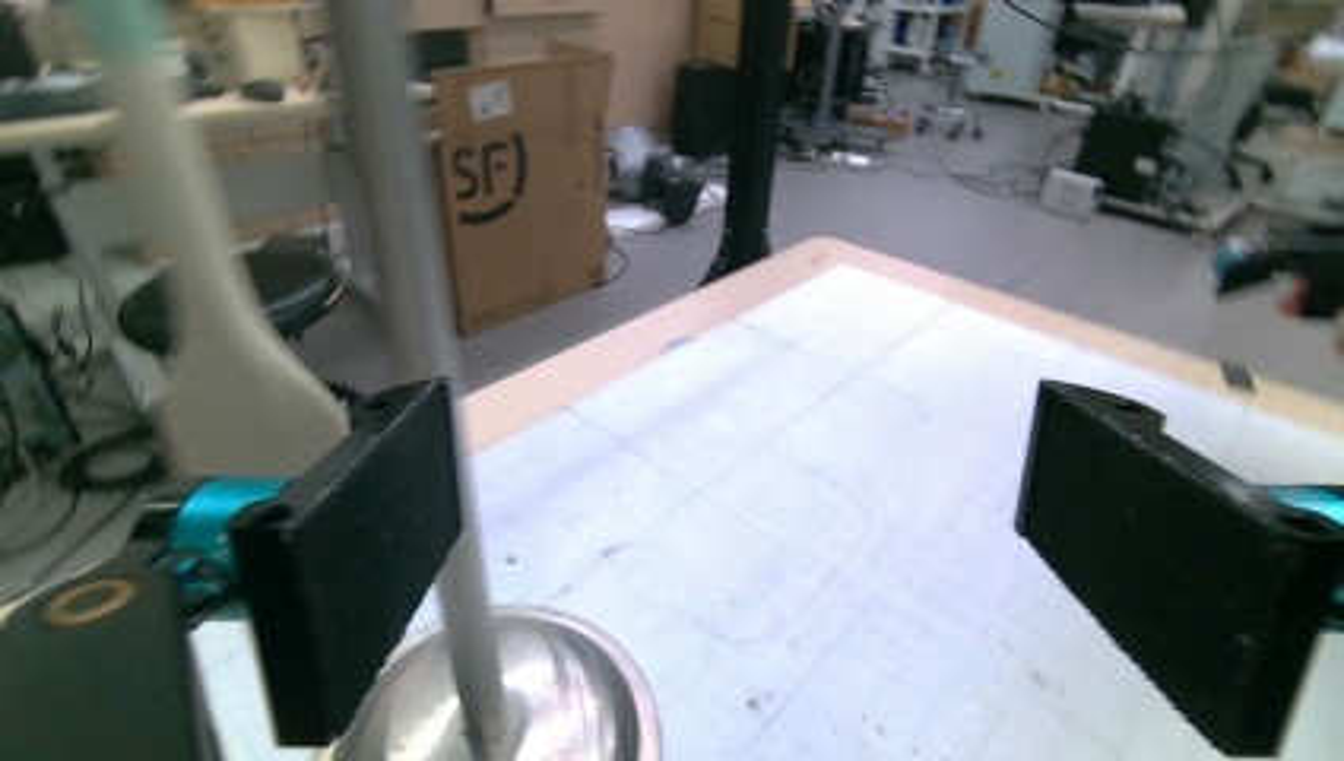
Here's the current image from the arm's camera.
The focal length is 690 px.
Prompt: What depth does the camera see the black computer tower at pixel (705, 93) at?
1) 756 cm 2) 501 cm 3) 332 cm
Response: 3

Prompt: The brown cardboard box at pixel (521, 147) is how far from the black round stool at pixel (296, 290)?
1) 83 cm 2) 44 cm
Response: 1

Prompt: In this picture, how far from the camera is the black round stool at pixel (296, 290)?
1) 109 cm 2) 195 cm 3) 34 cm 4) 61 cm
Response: 1

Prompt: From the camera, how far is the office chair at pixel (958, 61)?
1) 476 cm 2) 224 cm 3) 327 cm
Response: 1

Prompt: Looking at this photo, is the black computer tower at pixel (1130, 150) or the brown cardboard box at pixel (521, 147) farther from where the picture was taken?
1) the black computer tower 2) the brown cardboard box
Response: 1

